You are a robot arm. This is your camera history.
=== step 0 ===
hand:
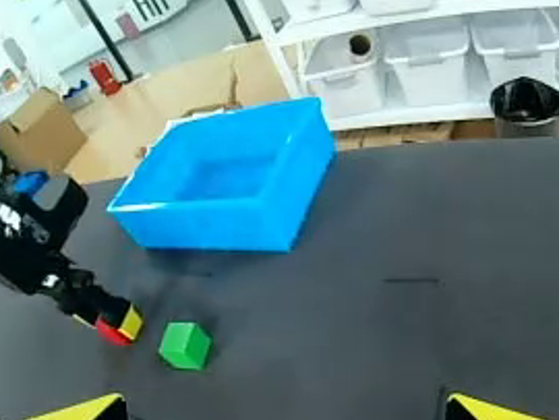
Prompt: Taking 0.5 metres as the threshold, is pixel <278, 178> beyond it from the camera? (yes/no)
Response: No

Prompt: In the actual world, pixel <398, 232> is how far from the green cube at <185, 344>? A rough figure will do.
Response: 0.2 metres

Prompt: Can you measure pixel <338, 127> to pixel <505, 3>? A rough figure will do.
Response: 0.8 metres

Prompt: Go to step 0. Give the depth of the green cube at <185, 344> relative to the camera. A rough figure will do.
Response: 0.3 metres

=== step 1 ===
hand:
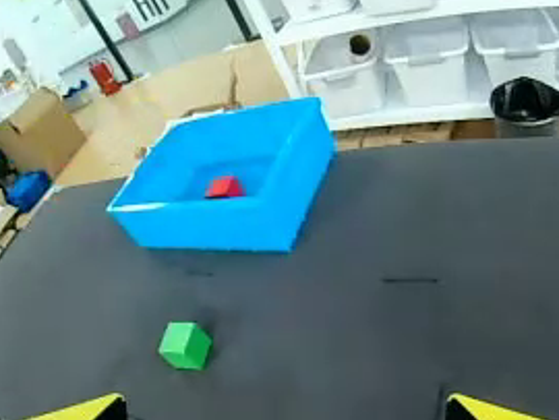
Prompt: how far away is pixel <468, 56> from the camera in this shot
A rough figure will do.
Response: 1.4 metres

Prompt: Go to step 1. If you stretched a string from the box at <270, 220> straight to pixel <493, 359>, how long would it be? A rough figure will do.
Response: 0.2 metres

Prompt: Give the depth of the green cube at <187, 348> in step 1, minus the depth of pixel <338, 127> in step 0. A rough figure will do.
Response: -1.4 metres

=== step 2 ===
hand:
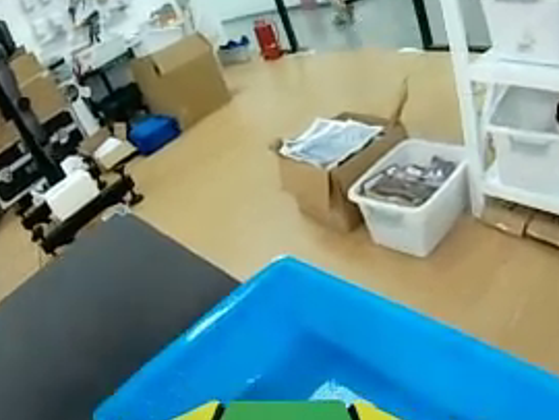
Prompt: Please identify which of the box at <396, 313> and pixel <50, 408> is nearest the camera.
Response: The box at <396, 313>

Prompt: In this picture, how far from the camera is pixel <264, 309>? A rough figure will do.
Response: 0.3 metres

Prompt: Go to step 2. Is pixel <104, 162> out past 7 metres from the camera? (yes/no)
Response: No

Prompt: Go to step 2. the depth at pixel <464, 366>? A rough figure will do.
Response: 0.2 metres

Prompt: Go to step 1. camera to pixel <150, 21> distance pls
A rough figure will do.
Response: 3.7 metres

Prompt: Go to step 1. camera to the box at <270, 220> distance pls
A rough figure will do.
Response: 0.4 metres

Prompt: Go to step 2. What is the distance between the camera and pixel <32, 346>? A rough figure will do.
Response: 0.4 metres

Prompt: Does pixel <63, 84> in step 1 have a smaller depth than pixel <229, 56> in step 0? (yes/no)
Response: No

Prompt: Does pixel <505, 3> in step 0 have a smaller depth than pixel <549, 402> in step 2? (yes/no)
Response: No

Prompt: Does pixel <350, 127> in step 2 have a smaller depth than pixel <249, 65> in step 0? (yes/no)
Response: Yes

